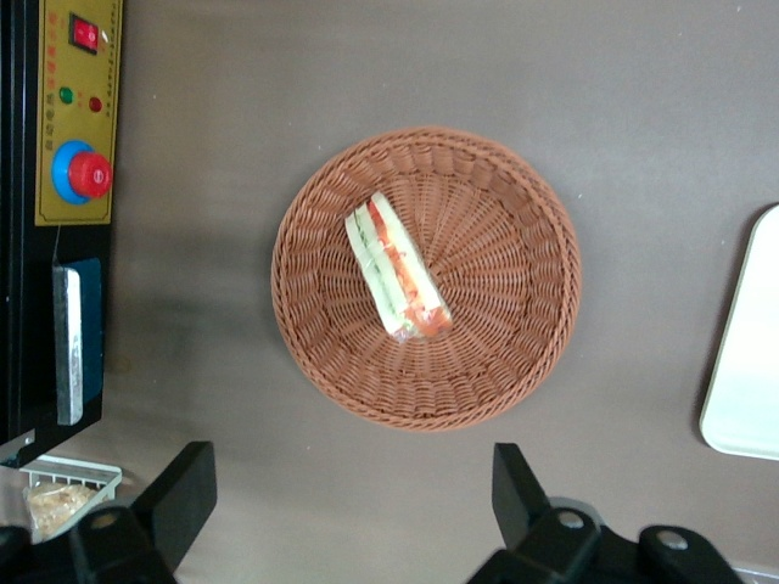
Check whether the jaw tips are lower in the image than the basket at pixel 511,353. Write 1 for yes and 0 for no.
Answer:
1
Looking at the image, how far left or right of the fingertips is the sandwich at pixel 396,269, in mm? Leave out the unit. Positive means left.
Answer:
-16
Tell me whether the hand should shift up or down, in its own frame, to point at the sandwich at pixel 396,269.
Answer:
up
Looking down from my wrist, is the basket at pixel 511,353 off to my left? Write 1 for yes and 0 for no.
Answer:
0
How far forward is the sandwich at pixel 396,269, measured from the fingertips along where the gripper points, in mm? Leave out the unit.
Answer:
251
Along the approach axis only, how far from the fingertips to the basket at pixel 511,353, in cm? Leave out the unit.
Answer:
31.6
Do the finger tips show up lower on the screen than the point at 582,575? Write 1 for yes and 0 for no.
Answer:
0
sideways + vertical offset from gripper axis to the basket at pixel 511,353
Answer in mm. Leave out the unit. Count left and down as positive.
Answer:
(-136, 57)
